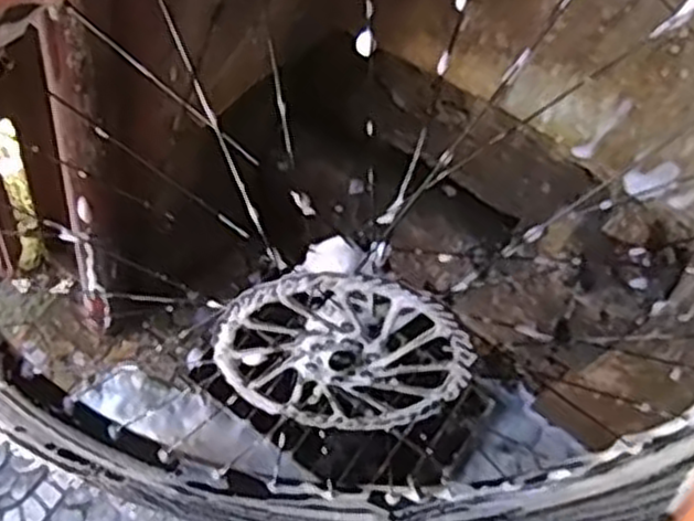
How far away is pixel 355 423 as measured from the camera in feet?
2.04

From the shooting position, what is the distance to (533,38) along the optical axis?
702 millimetres

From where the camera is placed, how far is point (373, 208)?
0.90 m

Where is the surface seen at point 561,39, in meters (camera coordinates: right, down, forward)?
(0.164, -0.175, 0.692)

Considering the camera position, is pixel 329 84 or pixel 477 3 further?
pixel 329 84

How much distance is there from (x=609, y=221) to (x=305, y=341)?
0.35 m

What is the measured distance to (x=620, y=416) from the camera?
0.92 m

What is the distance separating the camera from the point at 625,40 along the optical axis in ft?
2.20

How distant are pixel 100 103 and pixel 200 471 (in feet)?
1.25

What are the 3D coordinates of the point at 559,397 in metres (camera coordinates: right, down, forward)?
(0.229, 0.152, 0.961)

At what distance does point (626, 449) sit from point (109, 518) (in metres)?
0.49

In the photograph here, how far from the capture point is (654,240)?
774 mm

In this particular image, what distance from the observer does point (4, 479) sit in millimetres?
809

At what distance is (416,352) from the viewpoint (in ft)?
1.87

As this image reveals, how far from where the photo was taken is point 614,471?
733 mm

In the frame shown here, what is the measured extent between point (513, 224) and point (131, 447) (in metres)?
0.44

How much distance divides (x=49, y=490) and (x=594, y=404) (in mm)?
584

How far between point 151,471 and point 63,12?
0.45 m

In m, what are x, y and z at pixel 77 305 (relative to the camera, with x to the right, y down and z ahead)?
(-0.310, 0.051, 0.912)
